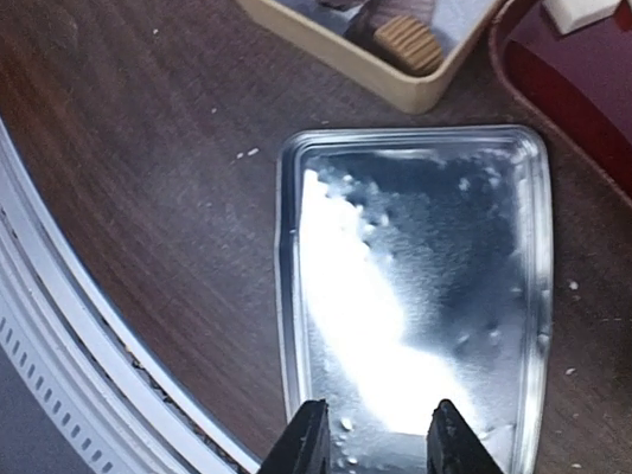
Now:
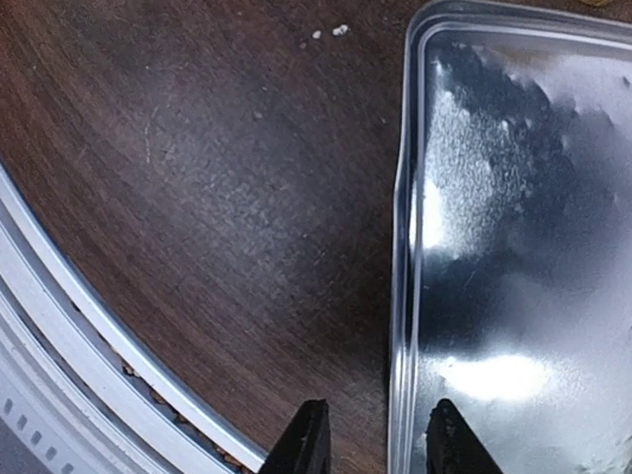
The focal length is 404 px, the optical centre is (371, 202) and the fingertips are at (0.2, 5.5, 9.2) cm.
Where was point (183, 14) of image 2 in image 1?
[167, 141]
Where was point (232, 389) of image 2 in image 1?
[199, 374]
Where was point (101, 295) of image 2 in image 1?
[121, 311]
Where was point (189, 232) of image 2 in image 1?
[173, 272]
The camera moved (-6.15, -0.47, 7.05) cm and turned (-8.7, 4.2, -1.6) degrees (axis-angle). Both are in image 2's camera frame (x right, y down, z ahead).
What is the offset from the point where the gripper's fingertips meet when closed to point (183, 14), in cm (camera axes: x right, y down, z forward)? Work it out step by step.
Match in image 1: (167, 141)
Lens distortion: too large to triangulate
Depth by eye ≈ 10.9 cm
Right of the camera ≈ -6.0 cm
Down from the camera ≈ -6.0 cm
From the fingertips = (right, down, depth) - fingertips = (-6.0, -6.0, 10.9) - (0.2, 5.5, 9.2) = (-6.2, -11.5, 1.7) cm
If I closed now, would that point be between the fingertips? no
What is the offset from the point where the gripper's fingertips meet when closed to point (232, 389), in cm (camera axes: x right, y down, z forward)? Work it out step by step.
Match in image 1: (199, 374)
Lens distortion: too large to triangulate
Depth by eye ≈ 12.5 cm
Right of the camera ≈ -4.8 cm
Down from the camera ≈ 6.5 cm
From the fingertips = (right, down, depth) - fingertips = (-4.8, 6.5, 12.5) - (0.2, 5.5, 9.2) = (-5.0, 1.0, 3.3) cm
If I closed now, would that point be between the fingertips? no
